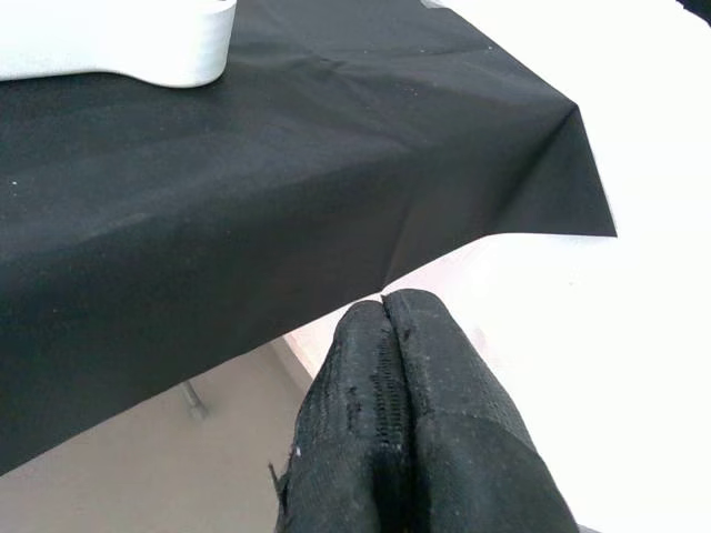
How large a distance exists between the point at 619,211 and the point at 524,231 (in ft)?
0.28

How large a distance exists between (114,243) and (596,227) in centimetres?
37.3

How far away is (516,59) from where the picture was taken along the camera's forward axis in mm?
383

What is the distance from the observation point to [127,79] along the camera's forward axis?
0.787 feet

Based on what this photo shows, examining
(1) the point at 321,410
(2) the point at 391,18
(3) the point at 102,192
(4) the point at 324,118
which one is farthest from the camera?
(2) the point at 391,18

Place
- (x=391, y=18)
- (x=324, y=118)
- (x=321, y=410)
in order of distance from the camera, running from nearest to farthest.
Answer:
(x=321, y=410) < (x=324, y=118) < (x=391, y=18)

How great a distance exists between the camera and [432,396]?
0.06 m

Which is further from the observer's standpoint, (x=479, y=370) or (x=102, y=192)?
(x=102, y=192)

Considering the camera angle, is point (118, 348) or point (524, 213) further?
point (524, 213)

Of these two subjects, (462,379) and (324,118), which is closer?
(462,379)

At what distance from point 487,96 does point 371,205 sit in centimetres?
14.8

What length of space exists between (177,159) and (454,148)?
6.94 inches

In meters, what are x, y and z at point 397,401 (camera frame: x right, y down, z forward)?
(0.005, 0.019, 0.063)

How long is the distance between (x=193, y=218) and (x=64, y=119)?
78 mm

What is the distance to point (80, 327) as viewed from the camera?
19.9 centimetres

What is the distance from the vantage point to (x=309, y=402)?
70 mm

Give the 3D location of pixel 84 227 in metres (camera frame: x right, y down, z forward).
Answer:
(-0.113, -0.016, 0.185)

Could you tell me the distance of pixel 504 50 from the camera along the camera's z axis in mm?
388

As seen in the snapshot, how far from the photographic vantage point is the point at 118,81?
237 millimetres

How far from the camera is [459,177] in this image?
1.079 feet

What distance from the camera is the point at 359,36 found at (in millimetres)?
353

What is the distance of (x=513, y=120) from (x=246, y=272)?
237mm

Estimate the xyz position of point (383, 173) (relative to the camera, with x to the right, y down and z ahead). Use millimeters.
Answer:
(15, -56, 271)
